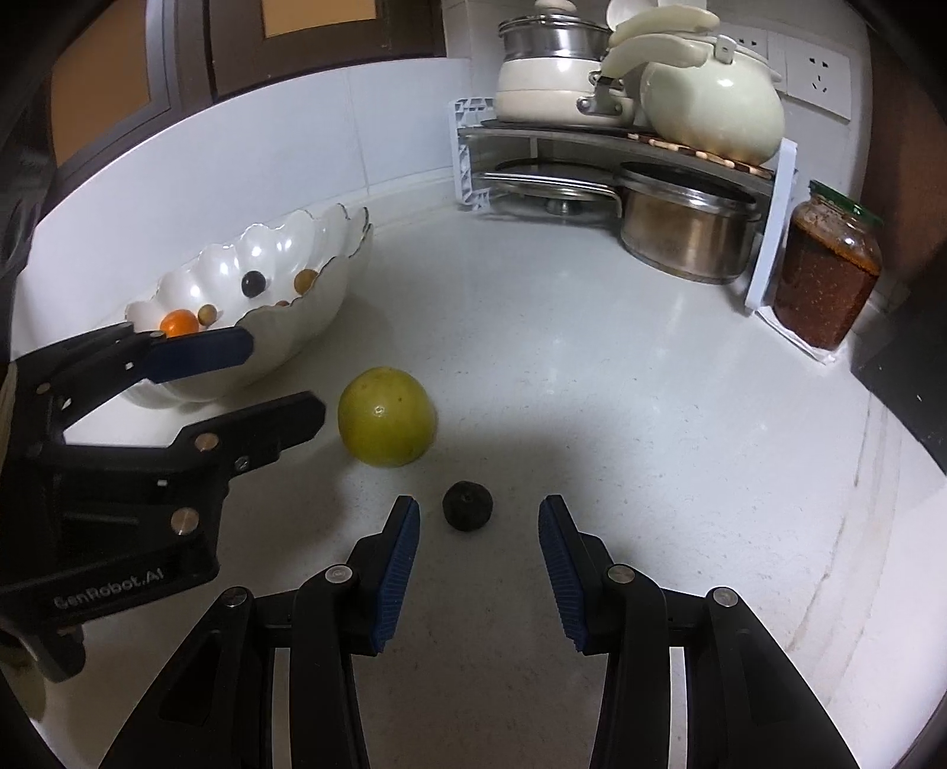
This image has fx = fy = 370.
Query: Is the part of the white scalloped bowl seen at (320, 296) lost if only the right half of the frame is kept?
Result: Yes.
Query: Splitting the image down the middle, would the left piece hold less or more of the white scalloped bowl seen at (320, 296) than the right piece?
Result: More.
